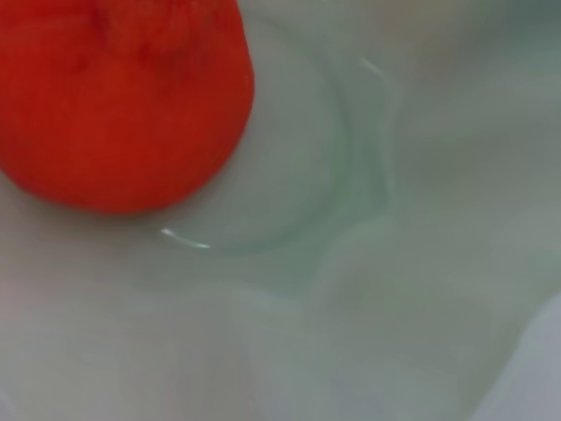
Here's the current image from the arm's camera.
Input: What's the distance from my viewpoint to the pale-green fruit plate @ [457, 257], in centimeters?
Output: 22.9
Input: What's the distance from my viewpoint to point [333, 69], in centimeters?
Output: 25.2
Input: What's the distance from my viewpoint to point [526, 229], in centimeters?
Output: 22.5
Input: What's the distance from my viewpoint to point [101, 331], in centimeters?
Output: 20.9
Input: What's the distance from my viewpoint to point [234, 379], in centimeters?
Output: 21.0
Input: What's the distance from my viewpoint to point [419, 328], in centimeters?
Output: 22.3
